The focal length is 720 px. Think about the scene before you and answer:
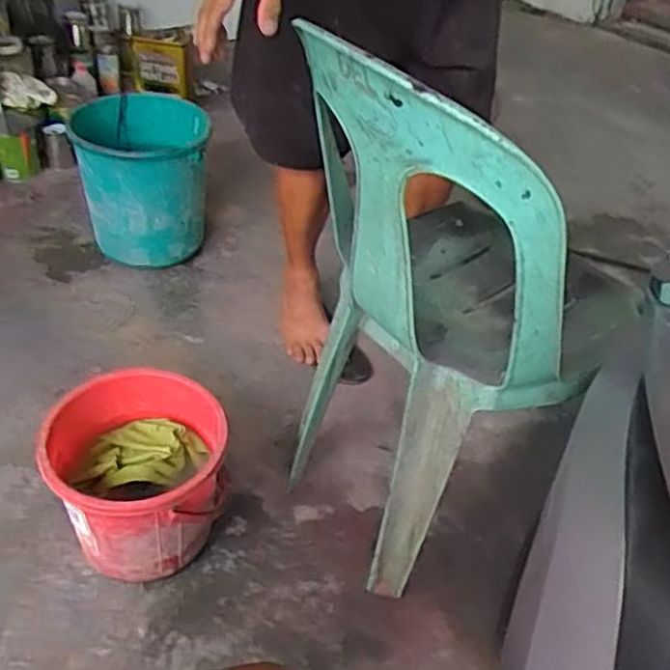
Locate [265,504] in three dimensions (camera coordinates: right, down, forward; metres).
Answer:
(-0.115, 0.277, 1.173)

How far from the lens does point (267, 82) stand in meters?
1.062

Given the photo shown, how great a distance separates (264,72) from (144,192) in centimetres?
54.4

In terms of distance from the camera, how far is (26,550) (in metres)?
1.074

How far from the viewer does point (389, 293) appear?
2.635 ft

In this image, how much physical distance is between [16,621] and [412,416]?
0.625 m

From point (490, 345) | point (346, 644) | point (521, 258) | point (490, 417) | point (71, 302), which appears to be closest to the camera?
point (521, 258)

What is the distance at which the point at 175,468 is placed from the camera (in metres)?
1.032

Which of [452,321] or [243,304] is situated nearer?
[452,321]

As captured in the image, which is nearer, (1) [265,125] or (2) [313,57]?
(2) [313,57]

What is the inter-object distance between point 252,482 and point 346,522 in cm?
17.6

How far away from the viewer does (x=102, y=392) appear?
41.44 inches

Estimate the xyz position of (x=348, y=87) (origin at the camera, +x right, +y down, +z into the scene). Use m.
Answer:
(0.012, -0.234, 0.676)

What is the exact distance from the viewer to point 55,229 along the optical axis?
1736 mm

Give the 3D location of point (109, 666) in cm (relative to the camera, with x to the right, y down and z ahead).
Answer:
(-30.2, 44.4, 95.9)

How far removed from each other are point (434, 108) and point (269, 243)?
119.0 centimetres

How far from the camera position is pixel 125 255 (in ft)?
5.355

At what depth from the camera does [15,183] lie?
1.873 m

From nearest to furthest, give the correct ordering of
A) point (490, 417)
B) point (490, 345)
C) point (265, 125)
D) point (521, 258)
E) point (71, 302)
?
point (521, 258) → point (490, 345) → point (265, 125) → point (490, 417) → point (71, 302)

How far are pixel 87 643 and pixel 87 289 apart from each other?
79.0 cm

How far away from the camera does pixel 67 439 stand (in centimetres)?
107.1

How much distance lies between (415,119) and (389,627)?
2.413ft

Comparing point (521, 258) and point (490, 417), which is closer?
point (521, 258)
